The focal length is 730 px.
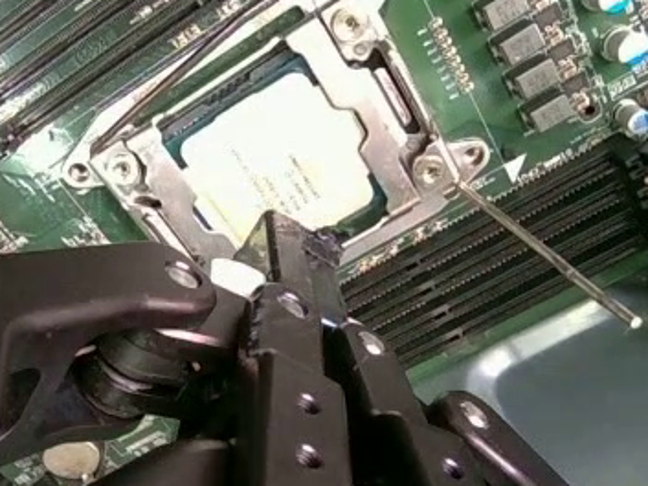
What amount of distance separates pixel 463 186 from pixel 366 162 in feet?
0.093

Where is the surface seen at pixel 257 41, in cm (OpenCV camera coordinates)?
(-1.7, -5.1, 18.7)

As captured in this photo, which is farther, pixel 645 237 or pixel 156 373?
pixel 645 237

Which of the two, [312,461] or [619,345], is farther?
[619,345]

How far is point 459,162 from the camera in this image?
210mm

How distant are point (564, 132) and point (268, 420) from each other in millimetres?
154

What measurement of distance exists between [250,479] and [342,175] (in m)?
0.133

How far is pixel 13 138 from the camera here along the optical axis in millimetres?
186

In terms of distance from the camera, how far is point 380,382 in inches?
4.52

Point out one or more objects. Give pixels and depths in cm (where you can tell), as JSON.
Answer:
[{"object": "cpu cover", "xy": [384, 90], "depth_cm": 19.2}, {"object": "thin wire locking lever", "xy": [553, 255]}]

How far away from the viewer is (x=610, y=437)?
7.86 inches

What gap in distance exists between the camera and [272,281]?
137 millimetres

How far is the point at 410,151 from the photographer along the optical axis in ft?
0.672

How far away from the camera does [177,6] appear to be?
0.589ft

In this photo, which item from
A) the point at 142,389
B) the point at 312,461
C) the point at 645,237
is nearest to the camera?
the point at 312,461

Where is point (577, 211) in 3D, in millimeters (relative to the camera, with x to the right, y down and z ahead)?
(72, -8, 219)

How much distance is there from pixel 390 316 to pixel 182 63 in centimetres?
9.8

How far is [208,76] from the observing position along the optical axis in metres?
0.189
